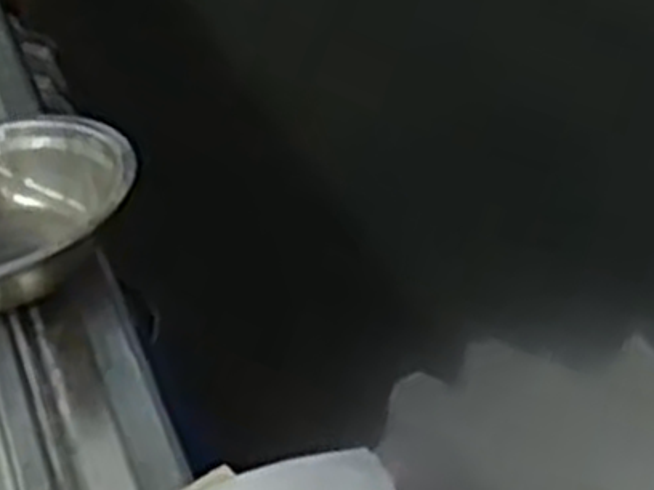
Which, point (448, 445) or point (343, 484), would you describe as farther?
point (448, 445)

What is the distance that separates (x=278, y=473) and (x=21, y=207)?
284mm

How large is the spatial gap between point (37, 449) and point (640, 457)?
2.069 ft

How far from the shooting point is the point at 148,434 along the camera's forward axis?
1.932ft

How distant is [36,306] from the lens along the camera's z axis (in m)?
0.691

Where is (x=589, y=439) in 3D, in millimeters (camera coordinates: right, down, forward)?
(224, 166, 1080)

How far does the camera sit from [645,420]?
3.525ft

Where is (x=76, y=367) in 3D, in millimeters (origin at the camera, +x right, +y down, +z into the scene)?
(-127, 62, 644)

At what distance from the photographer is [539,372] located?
1081mm

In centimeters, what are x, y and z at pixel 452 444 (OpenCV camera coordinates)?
(10.8, 17.0, 108.3)

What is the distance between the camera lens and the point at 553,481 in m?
1.084

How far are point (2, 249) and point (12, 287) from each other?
2.65 inches

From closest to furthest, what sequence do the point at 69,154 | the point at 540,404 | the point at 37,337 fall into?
the point at 37,337, the point at 69,154, the point at 540,404

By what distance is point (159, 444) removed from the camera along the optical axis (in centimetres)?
58.1

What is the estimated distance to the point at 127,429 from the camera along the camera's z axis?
0.597m

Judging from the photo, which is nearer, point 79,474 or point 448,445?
point 79,474

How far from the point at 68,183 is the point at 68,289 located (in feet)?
0.268

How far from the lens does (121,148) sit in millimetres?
712

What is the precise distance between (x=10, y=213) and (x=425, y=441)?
0.477m

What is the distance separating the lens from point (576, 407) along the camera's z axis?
1081 millimetres

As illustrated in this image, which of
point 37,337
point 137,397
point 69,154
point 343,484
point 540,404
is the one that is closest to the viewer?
point 343,484

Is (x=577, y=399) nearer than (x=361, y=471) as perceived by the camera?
No

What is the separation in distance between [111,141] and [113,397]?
0.584ft
